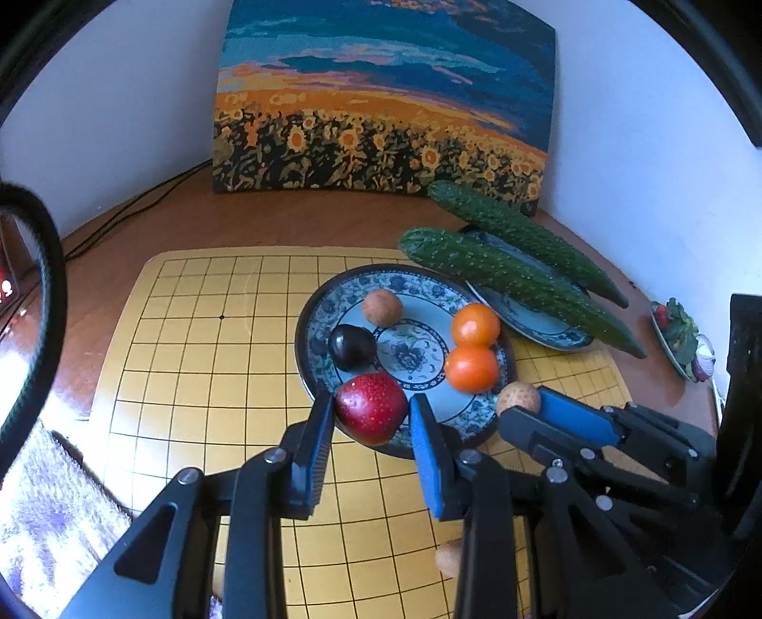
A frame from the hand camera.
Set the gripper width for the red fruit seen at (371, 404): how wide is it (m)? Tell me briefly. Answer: Close to 0.029 m.
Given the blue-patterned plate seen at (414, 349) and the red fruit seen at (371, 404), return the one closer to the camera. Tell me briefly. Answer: The red fruit is in front.
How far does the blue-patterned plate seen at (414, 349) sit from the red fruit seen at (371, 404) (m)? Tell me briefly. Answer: Roughly 0.090 m in a straight line.
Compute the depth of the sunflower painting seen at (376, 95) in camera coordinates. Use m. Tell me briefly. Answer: Approximately 0.271 m.
